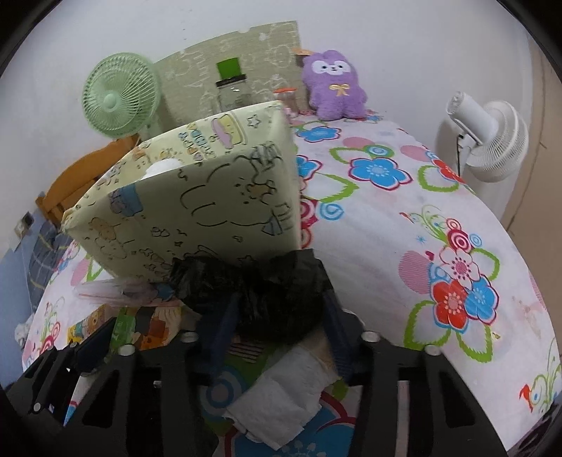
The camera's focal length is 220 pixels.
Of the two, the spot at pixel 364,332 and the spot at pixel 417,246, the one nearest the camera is the spot at pixel 364,332.
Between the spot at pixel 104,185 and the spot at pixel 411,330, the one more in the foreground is the spot at pixel 411,330.
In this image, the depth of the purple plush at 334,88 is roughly 0.378 meters.
